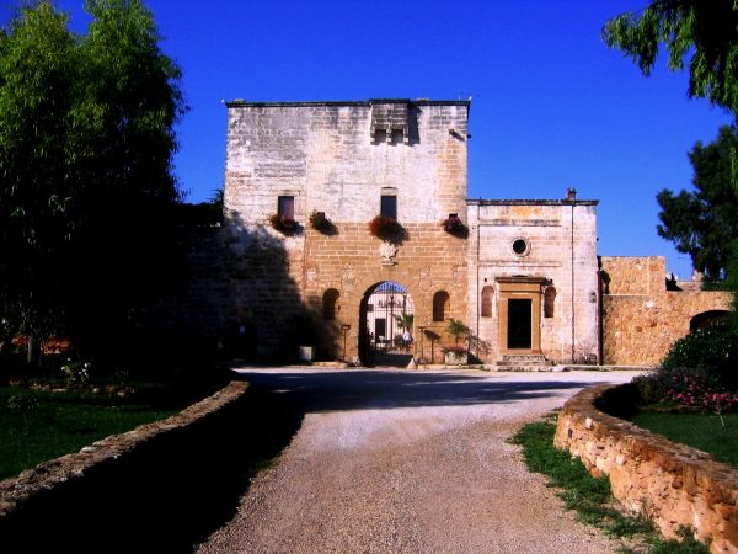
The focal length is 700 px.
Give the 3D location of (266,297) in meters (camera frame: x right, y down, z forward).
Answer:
(-3.62, 0.72, 24.75)

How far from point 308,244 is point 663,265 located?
12559mm

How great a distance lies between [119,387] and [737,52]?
10.4 m

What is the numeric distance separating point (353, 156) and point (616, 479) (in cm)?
1977

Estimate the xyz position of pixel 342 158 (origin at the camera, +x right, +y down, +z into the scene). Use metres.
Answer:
(-0.94, -4.23, 25.02)

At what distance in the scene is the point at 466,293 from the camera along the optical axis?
2436cm

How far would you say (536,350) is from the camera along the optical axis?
24016 millimetres

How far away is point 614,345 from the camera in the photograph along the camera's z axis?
24.3 m

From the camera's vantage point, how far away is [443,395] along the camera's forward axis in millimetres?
14469

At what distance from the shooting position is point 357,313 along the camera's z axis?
80.6ft

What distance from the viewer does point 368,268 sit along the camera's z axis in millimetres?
24672

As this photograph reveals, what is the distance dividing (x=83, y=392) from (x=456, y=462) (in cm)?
716

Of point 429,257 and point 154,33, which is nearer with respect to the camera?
point 154,33

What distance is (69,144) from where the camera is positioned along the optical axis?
10570 millimetres

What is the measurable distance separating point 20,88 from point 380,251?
15.3m

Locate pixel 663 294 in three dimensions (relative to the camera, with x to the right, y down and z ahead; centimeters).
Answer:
(1023, 62, 2438)

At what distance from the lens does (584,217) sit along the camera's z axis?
24422 mm

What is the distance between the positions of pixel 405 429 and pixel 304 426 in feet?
4.98

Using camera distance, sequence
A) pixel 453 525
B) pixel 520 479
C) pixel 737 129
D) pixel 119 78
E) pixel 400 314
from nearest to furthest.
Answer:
1. pixel 453 525
2. pixel 520 479
3. pixel 737 129
4. pixel 119 78
5. pixel 400 314

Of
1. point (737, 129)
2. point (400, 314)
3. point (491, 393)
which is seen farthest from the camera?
point (400, 314)

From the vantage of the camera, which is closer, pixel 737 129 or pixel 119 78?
pixel 737 129

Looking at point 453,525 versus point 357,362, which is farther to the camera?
point 357,362

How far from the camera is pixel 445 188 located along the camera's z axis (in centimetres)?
2472
